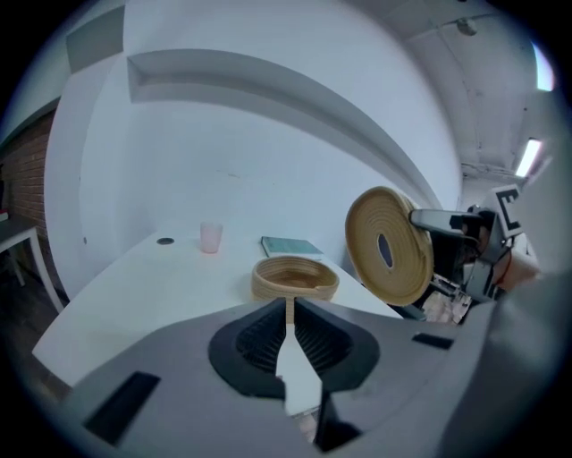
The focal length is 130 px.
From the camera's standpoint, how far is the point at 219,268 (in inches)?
14.23

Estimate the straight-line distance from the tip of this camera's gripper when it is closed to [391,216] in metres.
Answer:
0.200

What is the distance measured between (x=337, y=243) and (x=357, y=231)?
57.8 centimetres

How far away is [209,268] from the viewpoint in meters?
0.347

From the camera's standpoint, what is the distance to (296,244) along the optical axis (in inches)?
24.37

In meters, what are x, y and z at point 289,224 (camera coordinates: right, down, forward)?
(0.007, -0.020, 0.663)

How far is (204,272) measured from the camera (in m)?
0.325

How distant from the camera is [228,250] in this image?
1.573ft

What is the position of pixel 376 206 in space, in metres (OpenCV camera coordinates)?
(0.159, -0.039, 0.214)

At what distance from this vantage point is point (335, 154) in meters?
0.643

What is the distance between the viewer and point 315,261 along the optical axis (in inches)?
14.52

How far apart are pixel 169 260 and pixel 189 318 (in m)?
0.227

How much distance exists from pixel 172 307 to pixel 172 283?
3.11 inches

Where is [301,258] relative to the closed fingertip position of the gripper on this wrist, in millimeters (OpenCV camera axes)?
(30, 29, 252)

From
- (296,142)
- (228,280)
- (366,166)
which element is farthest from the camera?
(366,166)

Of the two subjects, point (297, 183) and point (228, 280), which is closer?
point (228, 280)

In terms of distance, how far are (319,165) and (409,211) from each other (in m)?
0.554

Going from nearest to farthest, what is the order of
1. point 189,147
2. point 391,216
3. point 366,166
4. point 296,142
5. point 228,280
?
point 391,216 < point 228,280 < point 189,147 < point 296,142 < point 366,166

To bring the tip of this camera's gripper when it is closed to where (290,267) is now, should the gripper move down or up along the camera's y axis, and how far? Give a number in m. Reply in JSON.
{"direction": "down", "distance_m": 0.050}

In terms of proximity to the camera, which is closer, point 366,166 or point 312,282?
point 312,282

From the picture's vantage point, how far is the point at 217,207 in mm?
532

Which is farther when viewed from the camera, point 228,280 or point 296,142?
point 296,142

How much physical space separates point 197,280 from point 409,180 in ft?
5.273

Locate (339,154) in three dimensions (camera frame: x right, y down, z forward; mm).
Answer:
(278, -400, 650)

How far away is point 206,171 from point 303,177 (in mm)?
429

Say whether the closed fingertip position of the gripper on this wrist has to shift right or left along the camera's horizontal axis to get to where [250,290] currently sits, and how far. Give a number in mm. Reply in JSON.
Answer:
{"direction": "left", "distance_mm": 99}

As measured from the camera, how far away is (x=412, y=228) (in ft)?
0.529
